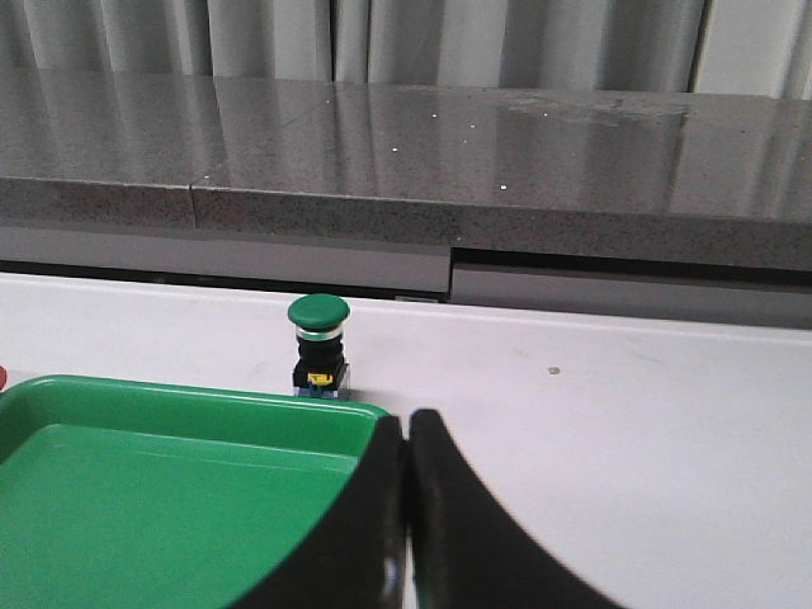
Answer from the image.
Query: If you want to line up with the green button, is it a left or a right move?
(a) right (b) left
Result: b
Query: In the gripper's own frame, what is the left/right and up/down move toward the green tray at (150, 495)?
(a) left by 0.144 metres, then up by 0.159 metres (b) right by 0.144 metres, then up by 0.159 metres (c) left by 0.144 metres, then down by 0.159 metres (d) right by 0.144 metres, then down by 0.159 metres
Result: c
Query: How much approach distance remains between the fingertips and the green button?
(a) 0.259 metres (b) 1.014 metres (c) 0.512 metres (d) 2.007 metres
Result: a
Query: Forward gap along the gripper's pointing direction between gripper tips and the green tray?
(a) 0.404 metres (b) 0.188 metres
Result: b
